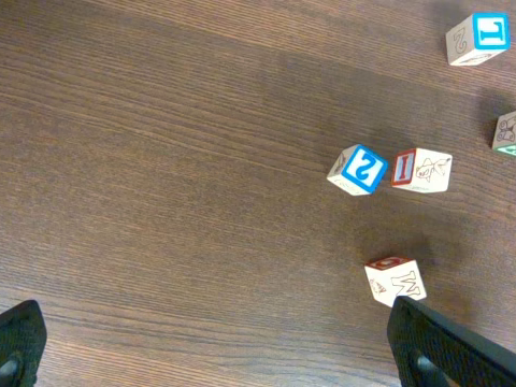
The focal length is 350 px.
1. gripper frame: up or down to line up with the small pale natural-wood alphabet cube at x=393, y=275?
Down.
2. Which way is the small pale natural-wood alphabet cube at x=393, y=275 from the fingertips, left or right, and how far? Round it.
Right 14 centimeters.
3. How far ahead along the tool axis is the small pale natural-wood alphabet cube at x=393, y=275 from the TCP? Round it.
15 centimeters.
